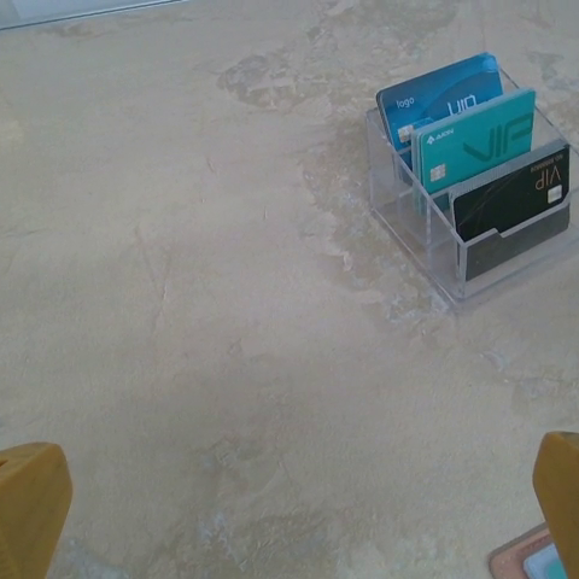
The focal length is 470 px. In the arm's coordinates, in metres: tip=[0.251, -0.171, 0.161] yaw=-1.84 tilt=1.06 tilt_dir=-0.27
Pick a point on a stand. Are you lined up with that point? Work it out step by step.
Stand: at (515, 247)
Where the gripper would land if lowered straight down: (295, 542)
Gap right in the image ≈ 0.131 m
Gap up in the image ≈ 0.156 m
Image right, in the arm's axes = (cos(yaw), sin(yaw)) = (cos(-1.84), sin(-1.84)) = (-0.266, -0.964)
Image up, in the arm's axes = (-sin(yaw), cos(yaw)) = (0.964, -0.266)
Move = gap right × image right + gap up × image up = 0.131 × (-0.266, -0.964) + 0.156 × (0.964, -0.266) = (0.116, -0.168) m
New position = tip + move = (0.251, -0.171) + (0.116, -0.168) = (0.367, -0.339) m
Length of the move = √(0.116² + (-0.168)²) = 0.204 m
Lined up (within 0.02 m)? 0.204 ≥ 0.02, so no
